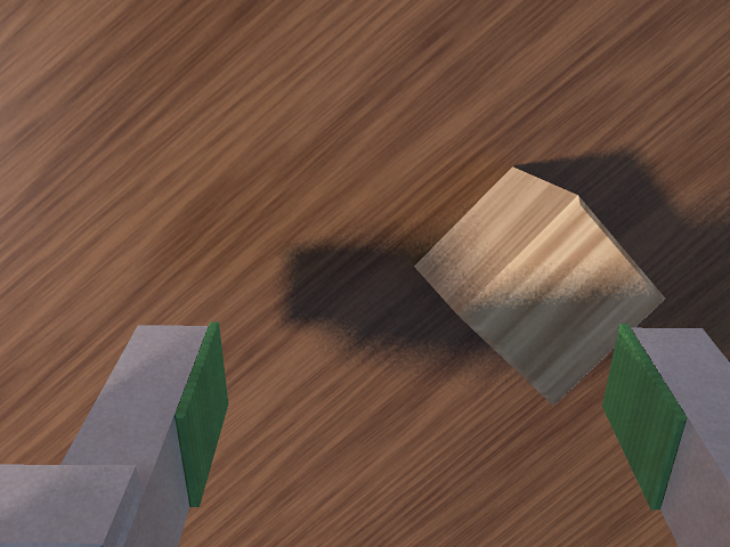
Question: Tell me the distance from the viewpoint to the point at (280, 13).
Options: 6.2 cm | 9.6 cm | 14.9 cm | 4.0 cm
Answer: 14.9 cm

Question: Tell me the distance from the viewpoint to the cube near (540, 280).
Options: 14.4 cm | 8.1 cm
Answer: 14.4 cm

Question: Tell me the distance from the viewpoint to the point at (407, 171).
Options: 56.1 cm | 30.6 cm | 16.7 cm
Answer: 16.7 cm

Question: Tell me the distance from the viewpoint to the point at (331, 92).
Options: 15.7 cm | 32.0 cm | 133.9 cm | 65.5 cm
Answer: 15.7 cm

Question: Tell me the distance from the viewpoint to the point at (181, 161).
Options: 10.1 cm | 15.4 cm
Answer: 15.4 cm

